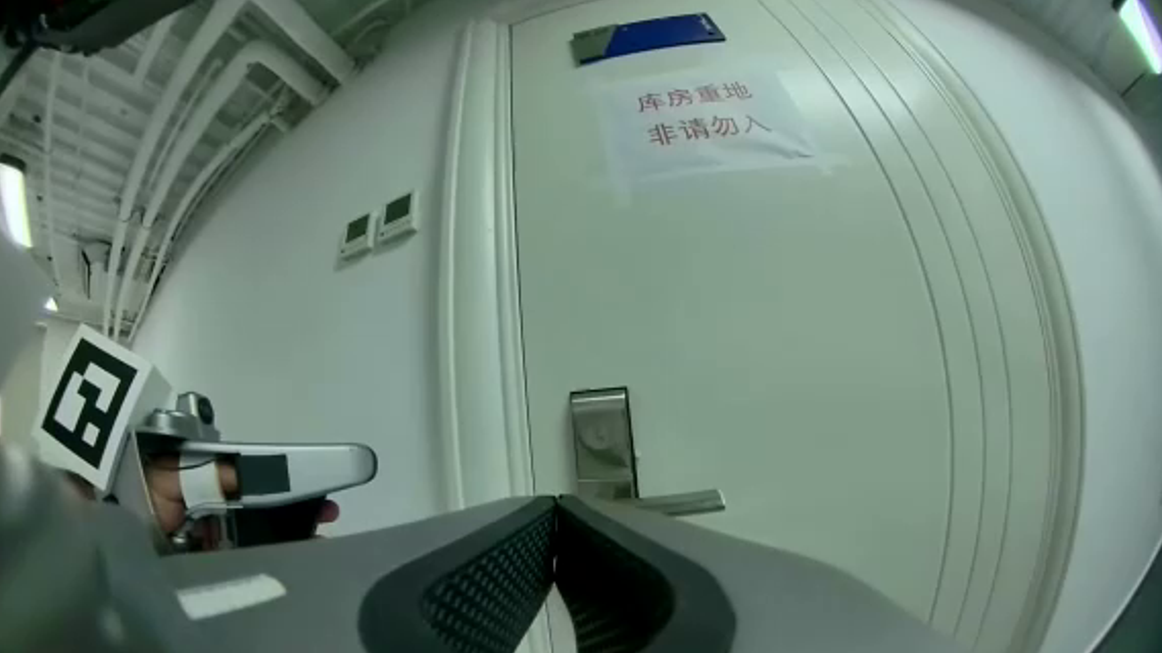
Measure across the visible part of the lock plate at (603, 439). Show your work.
Actual size ≈ 6.9 cm
Edge pixels: (572, 446), (631, 443)
Apparent size = √((631 - 572)² + (446 - 443)²) = 59 px
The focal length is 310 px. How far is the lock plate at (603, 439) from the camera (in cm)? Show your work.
Distance = focal length · actual size / apparent size = 310 · 6.9 / 59 = 36.3 cm
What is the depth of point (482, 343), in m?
0.401
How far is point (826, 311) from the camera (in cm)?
29.1
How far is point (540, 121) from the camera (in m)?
0.449
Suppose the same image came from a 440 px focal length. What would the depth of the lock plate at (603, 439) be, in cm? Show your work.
Distance = focal length · actual size / apparent size = 440 · 6.9 / 59 = 51.5 cm
